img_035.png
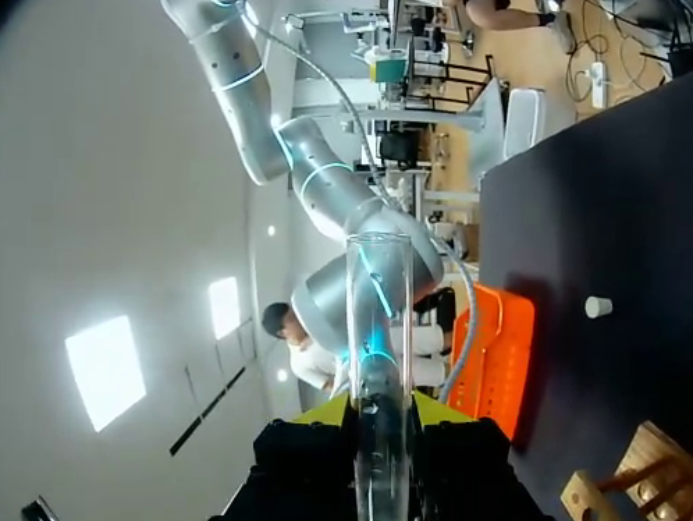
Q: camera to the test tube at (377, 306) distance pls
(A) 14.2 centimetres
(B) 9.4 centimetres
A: (B)
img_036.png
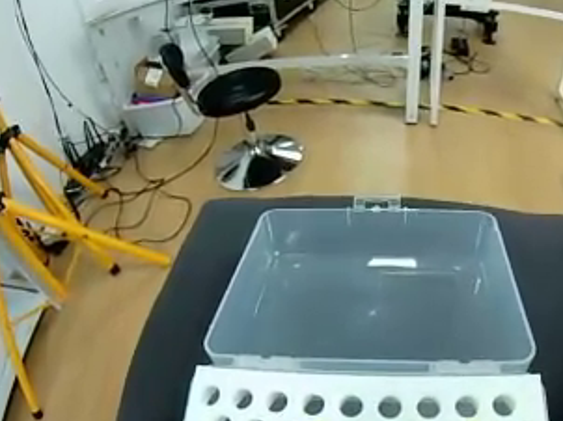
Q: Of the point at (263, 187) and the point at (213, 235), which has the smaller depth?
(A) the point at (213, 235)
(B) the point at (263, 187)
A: (A)
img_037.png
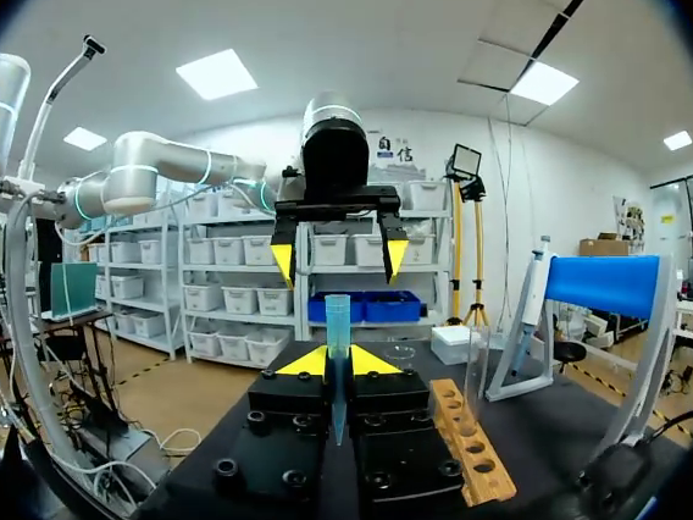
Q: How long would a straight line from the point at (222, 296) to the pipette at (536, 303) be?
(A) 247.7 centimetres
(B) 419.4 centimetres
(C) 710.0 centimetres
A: (A)
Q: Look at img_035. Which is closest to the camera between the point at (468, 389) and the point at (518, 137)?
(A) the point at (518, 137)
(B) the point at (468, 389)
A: (B)
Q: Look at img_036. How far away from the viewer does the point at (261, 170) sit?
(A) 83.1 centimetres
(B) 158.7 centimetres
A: (B)
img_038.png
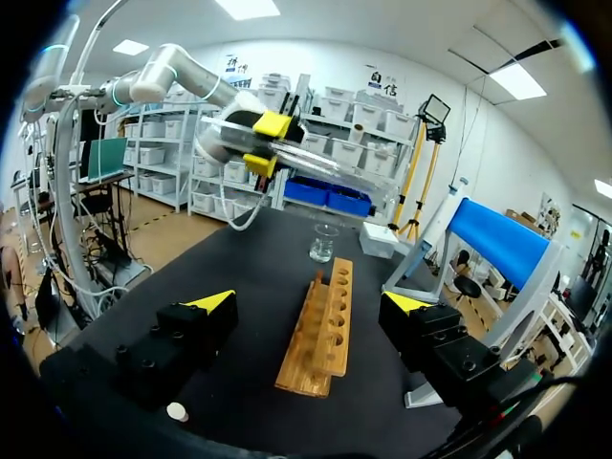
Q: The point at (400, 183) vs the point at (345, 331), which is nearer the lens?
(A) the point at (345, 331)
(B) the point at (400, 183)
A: (A)
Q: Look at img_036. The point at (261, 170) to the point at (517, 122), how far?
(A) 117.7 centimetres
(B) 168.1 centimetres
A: (A)
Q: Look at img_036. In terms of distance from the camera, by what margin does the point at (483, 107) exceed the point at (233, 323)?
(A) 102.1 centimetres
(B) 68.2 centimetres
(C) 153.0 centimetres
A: (C)
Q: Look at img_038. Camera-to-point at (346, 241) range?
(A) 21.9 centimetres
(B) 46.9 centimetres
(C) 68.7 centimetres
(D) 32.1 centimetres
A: (C)
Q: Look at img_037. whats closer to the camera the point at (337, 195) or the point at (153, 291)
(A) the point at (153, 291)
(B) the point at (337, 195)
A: (B)
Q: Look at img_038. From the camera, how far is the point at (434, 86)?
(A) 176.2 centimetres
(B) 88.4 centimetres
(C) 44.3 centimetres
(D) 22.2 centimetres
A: (A)
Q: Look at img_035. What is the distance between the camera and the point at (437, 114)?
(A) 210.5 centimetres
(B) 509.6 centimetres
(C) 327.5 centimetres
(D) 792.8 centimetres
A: (A)
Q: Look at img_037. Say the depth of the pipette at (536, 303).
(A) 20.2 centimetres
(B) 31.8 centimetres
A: (B)
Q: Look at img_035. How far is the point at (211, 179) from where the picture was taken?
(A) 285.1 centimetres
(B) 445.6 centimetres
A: (A)
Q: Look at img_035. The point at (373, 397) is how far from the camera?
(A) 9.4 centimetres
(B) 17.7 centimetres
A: (A)
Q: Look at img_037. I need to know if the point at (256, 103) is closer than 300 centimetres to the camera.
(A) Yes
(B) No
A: (A)
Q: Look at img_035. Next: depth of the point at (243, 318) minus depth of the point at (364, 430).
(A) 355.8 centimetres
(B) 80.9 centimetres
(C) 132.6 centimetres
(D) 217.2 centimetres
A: (A)
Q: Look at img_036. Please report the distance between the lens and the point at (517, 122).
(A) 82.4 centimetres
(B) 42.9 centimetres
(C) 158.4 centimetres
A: (C)
